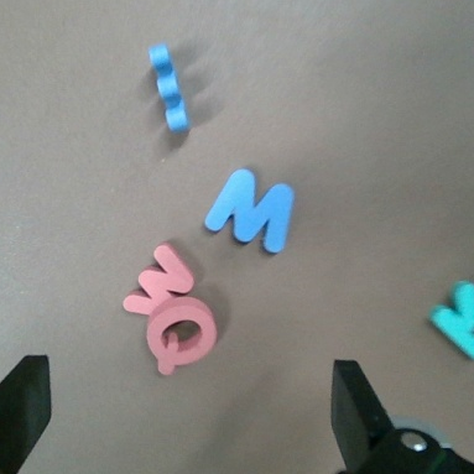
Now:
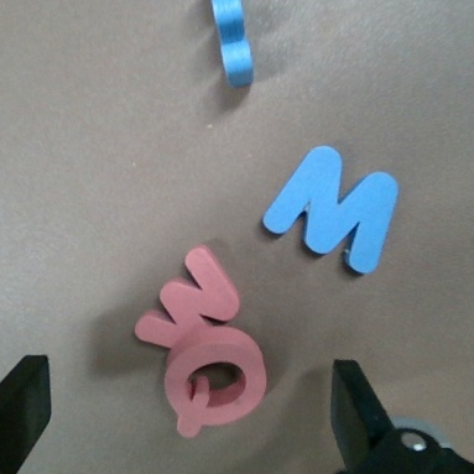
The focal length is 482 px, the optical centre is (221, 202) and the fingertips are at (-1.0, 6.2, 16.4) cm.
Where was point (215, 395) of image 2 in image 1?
[182, 344]
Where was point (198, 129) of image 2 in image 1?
[155, 162]
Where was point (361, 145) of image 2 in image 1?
[267, 166]
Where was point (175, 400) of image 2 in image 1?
[155, 349]
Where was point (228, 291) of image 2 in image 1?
[185, 273]
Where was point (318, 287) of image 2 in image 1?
[246, 264]
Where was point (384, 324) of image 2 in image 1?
[292, 285]
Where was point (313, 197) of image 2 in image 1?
[237, 204]
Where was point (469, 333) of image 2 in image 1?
[350, 285]
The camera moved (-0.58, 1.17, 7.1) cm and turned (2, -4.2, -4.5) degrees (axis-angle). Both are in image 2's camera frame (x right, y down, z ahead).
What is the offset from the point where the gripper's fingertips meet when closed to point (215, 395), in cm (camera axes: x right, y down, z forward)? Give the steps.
Match in image 1: (182, 344)
Lens distortion: small
With the camera's turn undone = (182, 344) rotated by (-2, 4.2, 4.5) degrees = (205, 360)
Disparity in y = 360 − 395 = -35 px
Pixels from centre = 360 − 202 = 158 px
Depth = (focal length × move down − pixels from centre × move ahead) / disparity = (482 × 1.17 − 158 × 7.1) / (-35) = (563.94 − 1121.8) / (-35) = -557.86 / (-35) = 15.9 cm
Right of the camera = (x − centre x) × depth / focal length = (215 − 221) × 15.9 / 482 = -0.2 cm
Down from the camera = (y − centre y) × depth / focal length = (395 − 202) × 15.9 / 482 = 6.4 cm
Offset = (right, down, depth) − fingertips = (-0.2, 6.4, 15.9) − (-1.0, 6.2, 16.4) = (0.8, 0.2, -0.5) cm
Is that point where the fingertips would close? yes
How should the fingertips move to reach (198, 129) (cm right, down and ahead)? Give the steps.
Match in image 1: (155, 162)
Lens distortion: small
With the camera's turn undone = (155, 162) rotated by (-2, 4.2, 4.5) degrees = (193, 175)
Disparity in y = 175 − 129 = 46 px
Pixels from centre = 175 − 202 = -27 px
Depth = (focal length × move down − pixels from centre × move ahead) / disparity = (482 × 1.17 − (-27) × 7.1) / 46 = (563.94 − (-191.7)) / 46 = 755.64 / 46 = 16.4 cm
Right of the camera = (x − centre x) × depth / focal length = (198 − 221) × 16.4 / 482 = -0.8 cm
Down from the camera = (y − centre y) × depth / focal length = (129 − 202) × 16.4 / 482 = -2.5 cm
Offset = (right, down, depth) − fingertips = (-0.8, -2.5, 16.4) − (-1.0, 6.2, 16.4) = (0.2, -8.7, 0.0) cm
Is that point where the fingertips would close? no
